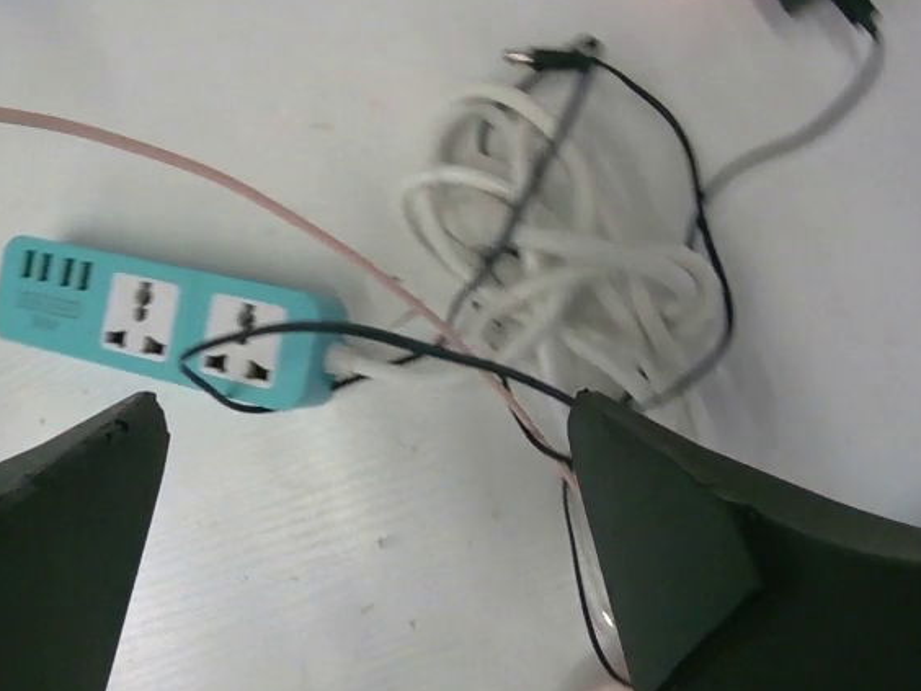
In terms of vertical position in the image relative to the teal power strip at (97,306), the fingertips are further down.
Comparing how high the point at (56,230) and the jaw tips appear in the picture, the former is higher.
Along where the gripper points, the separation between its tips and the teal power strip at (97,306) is 120 millimetres.
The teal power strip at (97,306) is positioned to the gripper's left.
